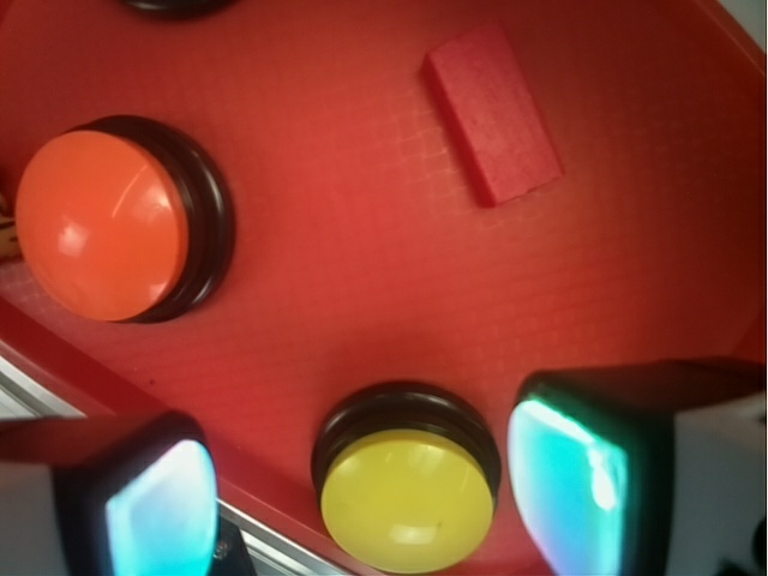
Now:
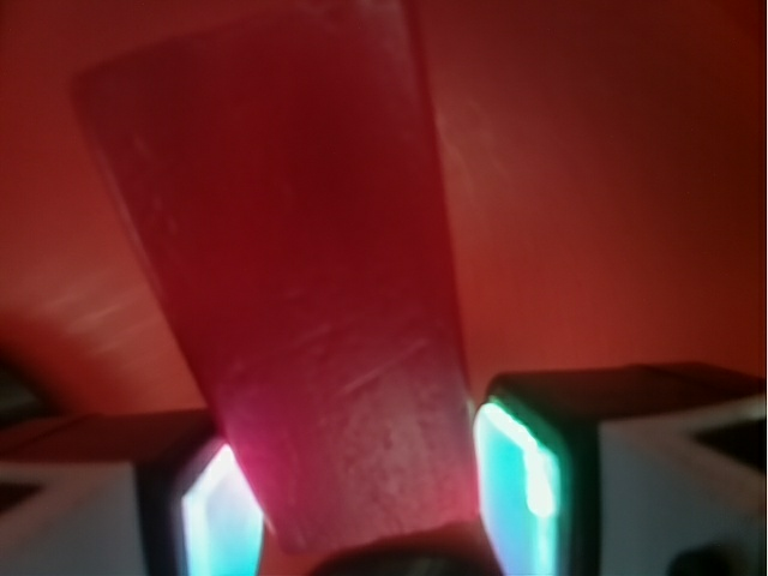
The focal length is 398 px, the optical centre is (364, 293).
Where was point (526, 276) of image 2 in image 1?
[571, 239]
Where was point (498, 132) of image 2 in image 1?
[581, 138]
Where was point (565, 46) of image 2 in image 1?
[636, 99]
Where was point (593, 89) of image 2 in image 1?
[646, 131]
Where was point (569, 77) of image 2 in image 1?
[633, 119]
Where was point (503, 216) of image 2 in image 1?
[568, 193]
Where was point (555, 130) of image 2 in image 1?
[616, 148]
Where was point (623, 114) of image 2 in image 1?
[660, 153]
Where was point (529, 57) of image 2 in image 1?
[613, 99]
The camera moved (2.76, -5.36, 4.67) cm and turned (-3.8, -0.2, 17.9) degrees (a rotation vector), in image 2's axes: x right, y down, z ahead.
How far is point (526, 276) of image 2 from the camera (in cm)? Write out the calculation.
In image 1: (571, 239)
Lens distortion: small
With the camera's turn undone = (571, 239) rotated by (3.8, 0.2, -17.9) degrees = (545, 149)
Shift in y = 149 - 276 = -127 px
Pixels from centre = 149 - 293 = -144 px
Depth = (focal length · move down - pixels from centre · move ahead) / shift = (398 · (-5.36) - (-144) · 4.67) / (-127) = (-2133.28 - (-672.48)) / (-127) = -1460.8 / (-127) = 11.5 cm
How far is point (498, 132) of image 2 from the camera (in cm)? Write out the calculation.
In image 1: (581, 138)
Lens distortion: too large to triangulate
Depth by eye ≈ 9.9 cm
